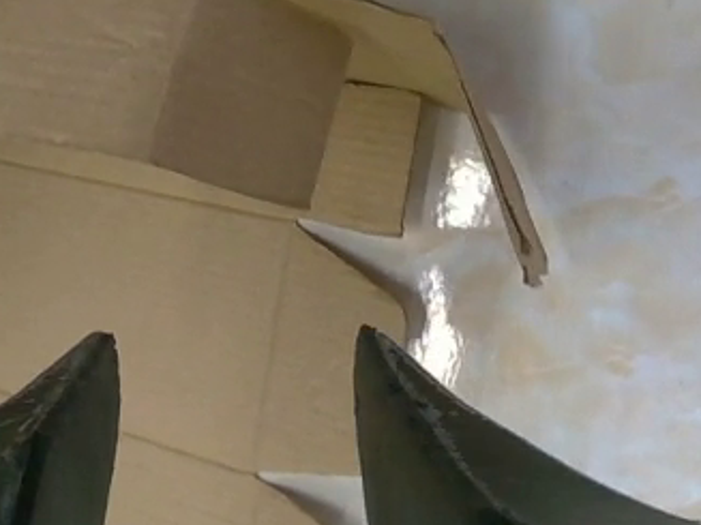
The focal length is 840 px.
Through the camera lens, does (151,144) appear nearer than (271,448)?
Yes

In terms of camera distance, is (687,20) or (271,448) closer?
(687,20)

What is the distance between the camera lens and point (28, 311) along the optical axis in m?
0.32

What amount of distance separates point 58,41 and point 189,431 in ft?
0.51

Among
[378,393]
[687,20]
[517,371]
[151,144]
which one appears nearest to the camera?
[378,393]

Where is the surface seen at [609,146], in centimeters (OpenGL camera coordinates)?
(7.4, 3.4, -25.0)

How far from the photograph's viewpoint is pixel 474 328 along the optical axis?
267mm

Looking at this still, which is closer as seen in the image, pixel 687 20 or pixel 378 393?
pixel 378 393

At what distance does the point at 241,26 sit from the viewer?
0.19m

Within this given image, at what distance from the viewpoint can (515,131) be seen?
257mm

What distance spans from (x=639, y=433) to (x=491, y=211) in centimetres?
7.8

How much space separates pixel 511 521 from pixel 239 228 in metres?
0.22

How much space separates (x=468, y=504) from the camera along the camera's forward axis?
8.0cm

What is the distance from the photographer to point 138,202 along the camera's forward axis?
0.30 metres

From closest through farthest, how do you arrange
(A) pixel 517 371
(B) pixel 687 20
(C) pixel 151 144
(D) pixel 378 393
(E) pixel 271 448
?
(D) pixel 378 393, (C) pixel 151 144, (B) pixel 687 20, (A) pixel 517 371, (E) pixel 271 448

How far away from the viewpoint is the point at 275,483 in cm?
29.2

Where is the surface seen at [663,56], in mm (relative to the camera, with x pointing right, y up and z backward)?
(87, 58, -243)

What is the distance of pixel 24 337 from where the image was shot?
1.040 feet

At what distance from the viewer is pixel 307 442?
0.933 ft

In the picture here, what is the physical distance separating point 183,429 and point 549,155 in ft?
0.51

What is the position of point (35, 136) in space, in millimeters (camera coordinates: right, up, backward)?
(-73, 29, -188)

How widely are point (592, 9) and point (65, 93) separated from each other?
0.15 metres

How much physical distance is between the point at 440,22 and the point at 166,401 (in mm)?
161
